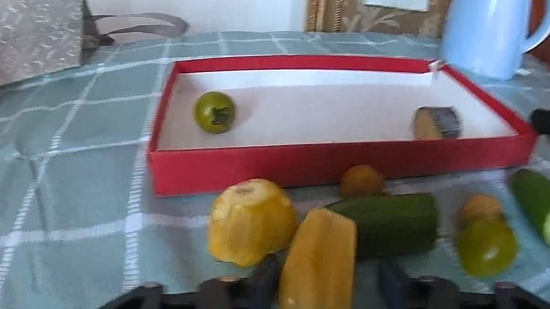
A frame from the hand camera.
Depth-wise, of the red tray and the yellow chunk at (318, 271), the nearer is the yellow chunk.
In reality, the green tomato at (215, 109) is 3.3 centimetres wide.
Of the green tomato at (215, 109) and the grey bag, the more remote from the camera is the grey bag.
